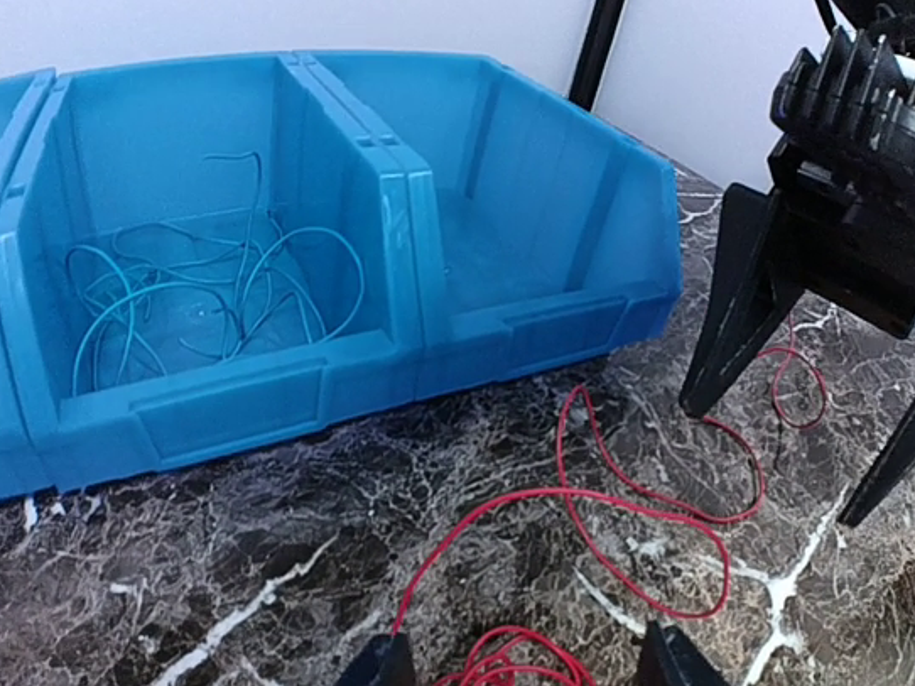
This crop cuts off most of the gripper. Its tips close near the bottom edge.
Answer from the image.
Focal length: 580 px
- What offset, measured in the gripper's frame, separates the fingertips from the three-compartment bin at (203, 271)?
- left by 18.7 centimetres / up by 0.5 centimetres / forward by 23.5 centimetres
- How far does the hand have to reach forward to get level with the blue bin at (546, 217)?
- 30.8 centimetres
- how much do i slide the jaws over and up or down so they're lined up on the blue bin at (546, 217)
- right by 1.6 centimetres / up by 1.7 centimetres
